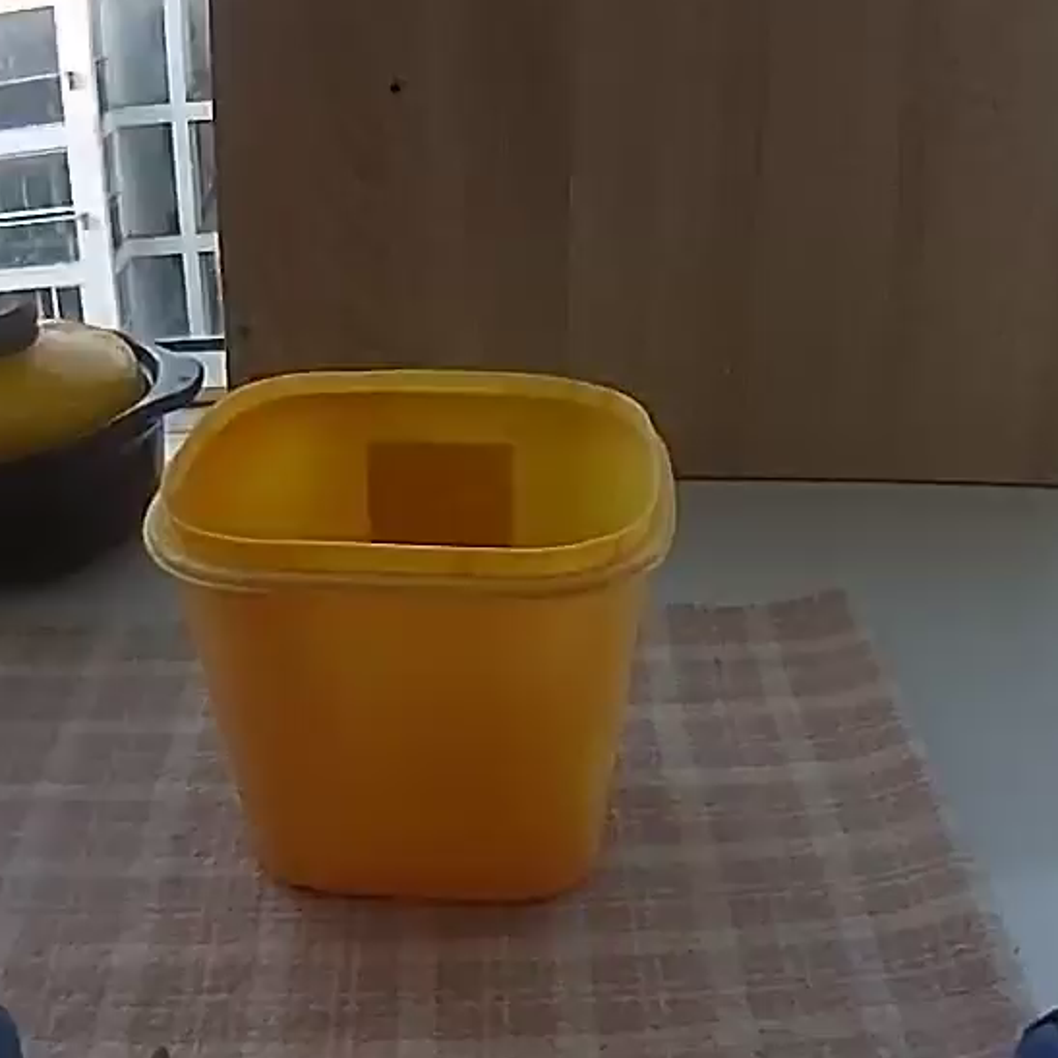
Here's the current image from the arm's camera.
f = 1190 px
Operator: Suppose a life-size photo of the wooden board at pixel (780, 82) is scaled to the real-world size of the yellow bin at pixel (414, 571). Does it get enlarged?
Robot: no
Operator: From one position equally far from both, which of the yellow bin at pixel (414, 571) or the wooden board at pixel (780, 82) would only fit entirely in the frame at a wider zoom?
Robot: the wooden board
